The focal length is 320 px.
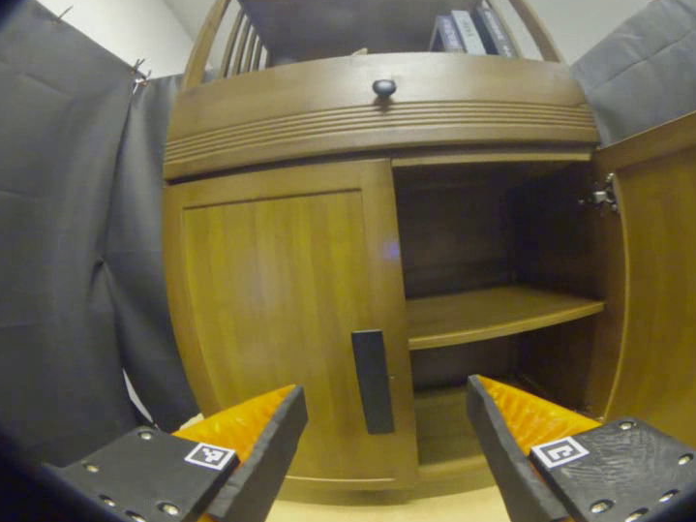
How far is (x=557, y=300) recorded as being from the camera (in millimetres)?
376

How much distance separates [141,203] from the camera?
2.990ft

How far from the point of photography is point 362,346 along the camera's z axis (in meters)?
0.29

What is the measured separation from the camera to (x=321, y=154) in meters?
0.32

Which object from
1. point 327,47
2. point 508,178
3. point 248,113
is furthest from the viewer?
point 327,47

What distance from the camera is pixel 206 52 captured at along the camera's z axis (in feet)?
1.30

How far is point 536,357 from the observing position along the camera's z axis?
0.55m

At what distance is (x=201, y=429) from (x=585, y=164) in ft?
1.60

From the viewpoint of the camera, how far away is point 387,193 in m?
0.31

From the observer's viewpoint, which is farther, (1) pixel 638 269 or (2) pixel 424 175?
(2) pixel 424 175

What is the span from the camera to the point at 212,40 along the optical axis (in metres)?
0.40

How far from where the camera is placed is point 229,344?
0.33 m

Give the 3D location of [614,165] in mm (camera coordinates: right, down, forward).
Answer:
(318, -123, 252)

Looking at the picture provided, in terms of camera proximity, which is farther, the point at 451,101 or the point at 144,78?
the point at 144,78

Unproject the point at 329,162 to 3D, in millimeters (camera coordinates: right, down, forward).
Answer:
(-22, -122, 323)

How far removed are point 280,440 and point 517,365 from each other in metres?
0.74

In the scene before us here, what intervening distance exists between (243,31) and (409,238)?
2.402ft

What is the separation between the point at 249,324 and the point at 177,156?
0.825 feet

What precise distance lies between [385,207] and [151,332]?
0.97 metres

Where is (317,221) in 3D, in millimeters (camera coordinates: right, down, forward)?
(-31, -46, 316)

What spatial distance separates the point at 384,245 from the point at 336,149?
130mm

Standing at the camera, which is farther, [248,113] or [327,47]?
[327,47]

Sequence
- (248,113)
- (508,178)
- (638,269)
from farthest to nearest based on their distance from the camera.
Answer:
(508,178) > (248,113) > (638,269)
